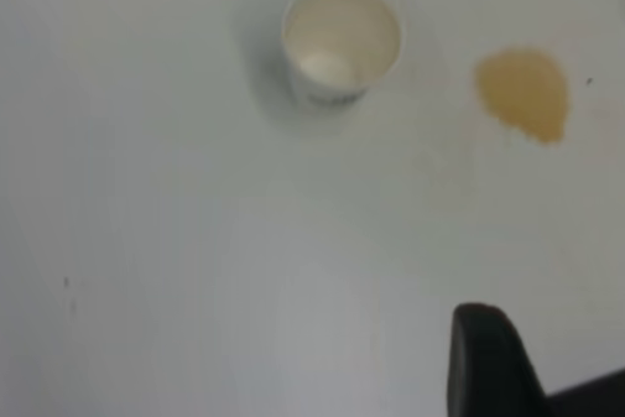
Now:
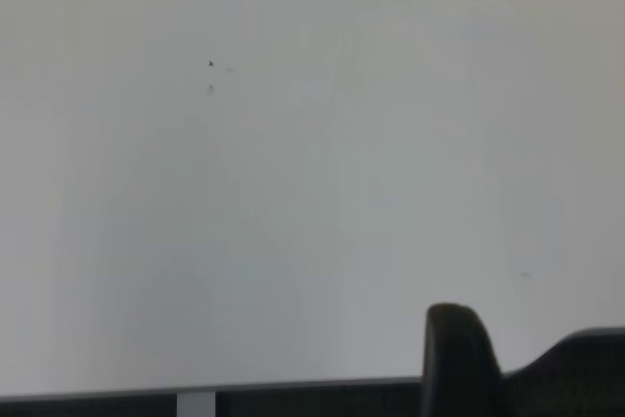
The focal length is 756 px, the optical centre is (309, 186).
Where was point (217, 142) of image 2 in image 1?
[87, 365]
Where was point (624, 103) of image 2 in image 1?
[426, 224]
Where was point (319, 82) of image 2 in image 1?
[165, 274]
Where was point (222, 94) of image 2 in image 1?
[77, 314]
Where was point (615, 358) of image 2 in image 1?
hidden
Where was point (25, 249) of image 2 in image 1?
out of view
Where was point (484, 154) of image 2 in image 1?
[323, 306]
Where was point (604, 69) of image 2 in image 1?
[405, 195]
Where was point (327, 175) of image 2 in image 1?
[194, 367]
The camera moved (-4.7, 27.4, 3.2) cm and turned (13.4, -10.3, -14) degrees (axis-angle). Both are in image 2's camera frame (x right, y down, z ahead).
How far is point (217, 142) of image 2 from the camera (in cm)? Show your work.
In image 1: (87, 365)
Lens distortion: small
With the camera's turn undone = (87, 365) rotated by (-13.4, 10.3, 14) degrees = (157, 506)
Shift in y = 506 - 142 = 364 px
Pixels from centre = 506 - 186 = 320 px
Depth = (focal length * move down - pixels from centre * move ahead) / shift = (756 * 27.4 - 320 * 3.2) / 364 = (20714.4 - 1024) / 364 = 19690.4 / 364 = 54.1 cm
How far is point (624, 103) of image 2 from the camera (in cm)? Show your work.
In image 1: (426, 224)
Lens distortion: small
With the camera's turn undone = (426, 224) rotated by (-13.4, 10.3, 14) degrees = (542, 459)
Shift in y = 459 - 103 = 356 px
Pixels from centre = 459 - 186 = 273 px
Depth = (focal length * move down - pixels from centre * move ahead) / shift = (756 * 27.4 - 273 * 3.2) / 356 = (20714.4 - 873.6) / 356 = 19840.8 / 356 = 55.7 cm
